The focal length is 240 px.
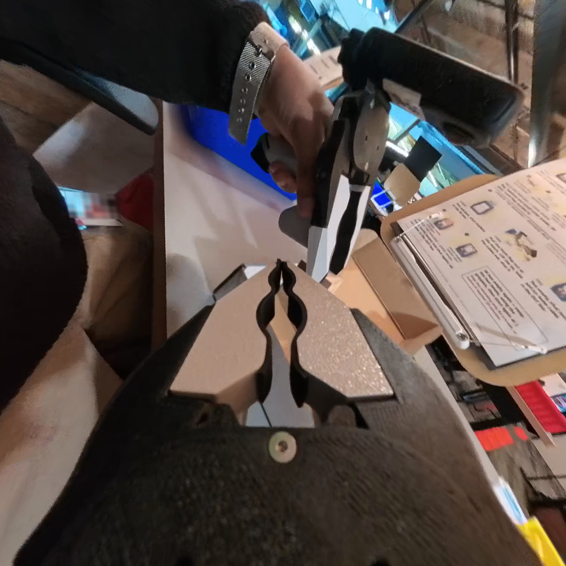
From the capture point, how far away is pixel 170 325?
0.653ft

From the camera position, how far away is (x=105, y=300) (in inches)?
10.31

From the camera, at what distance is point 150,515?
41 mm

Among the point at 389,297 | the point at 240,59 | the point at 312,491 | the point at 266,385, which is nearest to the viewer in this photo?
the point at 312,491

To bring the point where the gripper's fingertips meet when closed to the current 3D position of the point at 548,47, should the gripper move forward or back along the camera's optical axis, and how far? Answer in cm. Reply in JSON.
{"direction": "forward", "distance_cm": 215.6}

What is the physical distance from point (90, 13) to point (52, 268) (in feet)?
0.593

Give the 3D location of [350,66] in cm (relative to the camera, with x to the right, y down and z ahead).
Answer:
(4.9, -15.7, 17.2)

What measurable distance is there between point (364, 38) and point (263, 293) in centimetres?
19.4

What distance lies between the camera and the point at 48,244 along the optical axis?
168mm

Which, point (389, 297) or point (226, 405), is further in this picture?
point (389, 297)

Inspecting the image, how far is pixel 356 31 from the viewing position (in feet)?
0.558

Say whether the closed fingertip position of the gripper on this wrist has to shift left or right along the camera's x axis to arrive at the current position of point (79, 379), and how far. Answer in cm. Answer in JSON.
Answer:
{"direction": "left", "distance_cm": 17.1}

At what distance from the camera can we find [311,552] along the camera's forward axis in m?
0.038

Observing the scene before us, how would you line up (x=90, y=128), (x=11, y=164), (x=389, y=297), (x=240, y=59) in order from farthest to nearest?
(x=90, y=128)
(x=389, y=297)
(x=240, y=59)
(x=11, y=164)

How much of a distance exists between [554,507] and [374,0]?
327.17 inches

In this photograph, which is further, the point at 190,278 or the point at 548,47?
the point at 548,47

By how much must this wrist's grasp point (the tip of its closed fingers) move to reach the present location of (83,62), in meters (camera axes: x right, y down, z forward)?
(-0.159, -0.162, 0.037)

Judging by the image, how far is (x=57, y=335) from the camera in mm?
186

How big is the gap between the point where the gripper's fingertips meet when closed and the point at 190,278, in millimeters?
128

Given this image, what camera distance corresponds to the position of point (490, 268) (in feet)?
1.238

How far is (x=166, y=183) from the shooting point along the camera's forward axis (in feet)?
0.958

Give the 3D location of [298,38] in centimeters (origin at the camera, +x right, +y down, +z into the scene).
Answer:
(30.6, -492.5, 478.3)

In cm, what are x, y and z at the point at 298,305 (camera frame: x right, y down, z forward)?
(0.6, 0.9, 9.8)

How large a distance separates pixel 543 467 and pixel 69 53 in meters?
7.401

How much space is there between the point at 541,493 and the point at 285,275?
5.841 metres

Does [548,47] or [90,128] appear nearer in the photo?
[90,128]

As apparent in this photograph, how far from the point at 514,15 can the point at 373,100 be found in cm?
565.1
